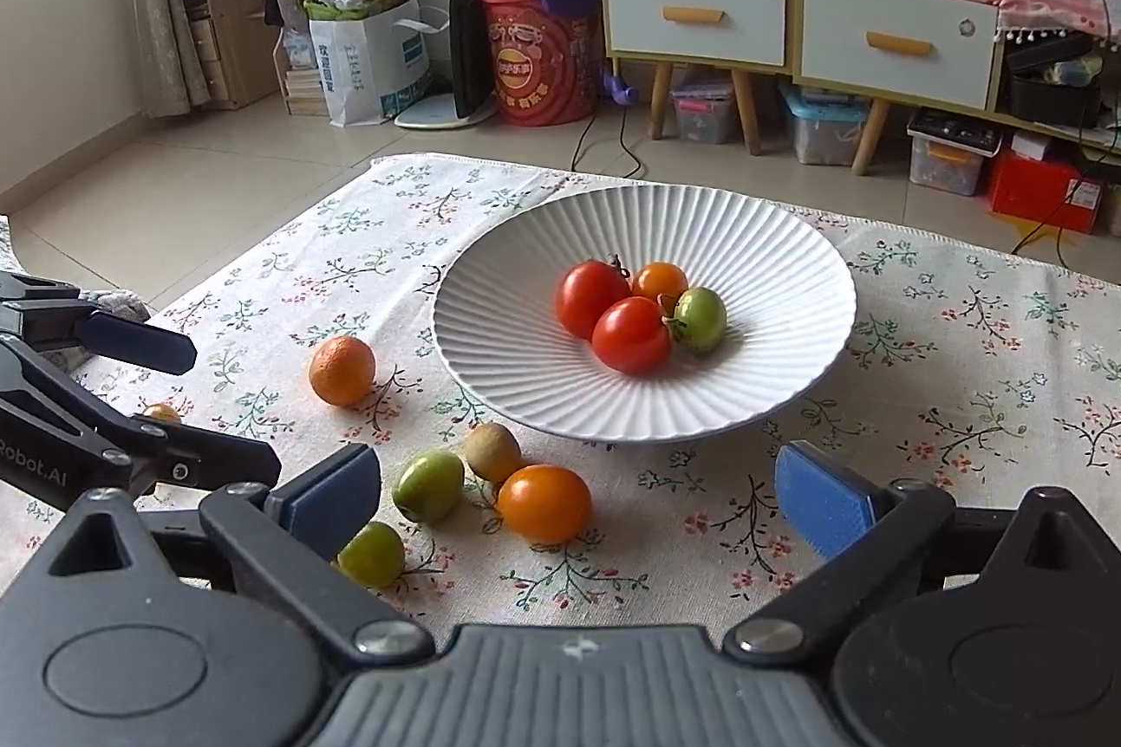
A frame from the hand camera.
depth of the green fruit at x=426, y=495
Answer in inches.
Maybe 9.8 in.

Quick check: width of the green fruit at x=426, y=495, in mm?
I'd estimate 25 mm.

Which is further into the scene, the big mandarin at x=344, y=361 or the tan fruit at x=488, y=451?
The big mandarin is deeper.

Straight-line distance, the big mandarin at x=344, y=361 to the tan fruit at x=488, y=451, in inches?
Best guess: 3.8 in.

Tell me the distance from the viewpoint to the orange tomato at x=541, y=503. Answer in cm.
That's 23.7 cm.

